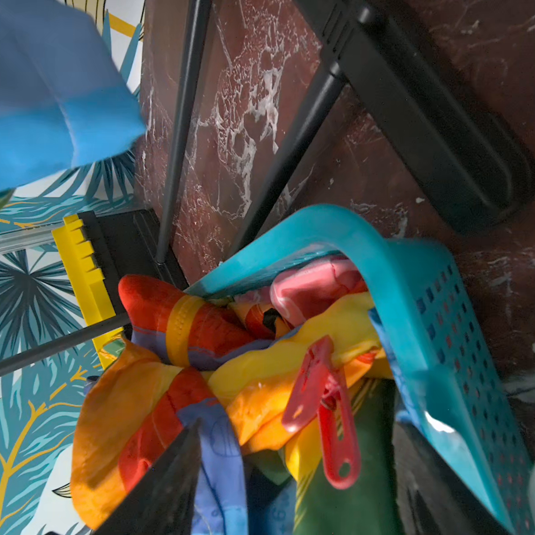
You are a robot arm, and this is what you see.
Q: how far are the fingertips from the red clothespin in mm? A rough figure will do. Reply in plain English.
Distance from the fingertips to the red clothespin: 27 mm.
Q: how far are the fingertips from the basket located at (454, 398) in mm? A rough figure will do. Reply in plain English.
Distance from the fingertips to the basket: 55 mm.
